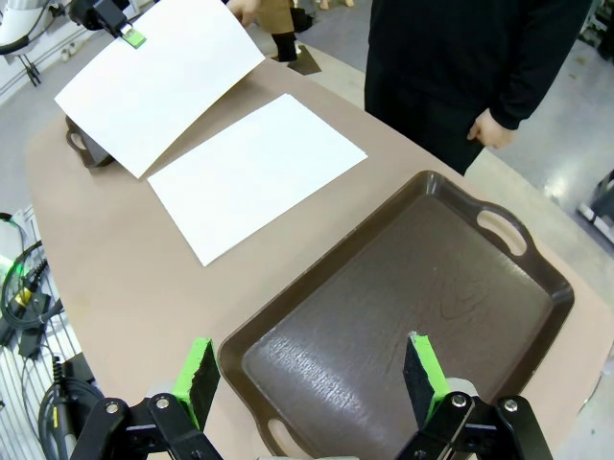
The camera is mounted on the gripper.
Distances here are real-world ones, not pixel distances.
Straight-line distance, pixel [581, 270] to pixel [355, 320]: 60.6 in.
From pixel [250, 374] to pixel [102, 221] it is 14.3 in.
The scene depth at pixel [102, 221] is 20.2 in.
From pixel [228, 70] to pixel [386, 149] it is 12.0 in.
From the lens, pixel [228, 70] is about 21.5 in away.
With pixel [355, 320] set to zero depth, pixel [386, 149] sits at 5.1 in.
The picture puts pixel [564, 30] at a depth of 15.1 in.
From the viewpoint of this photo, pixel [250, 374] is 14.8 in away.
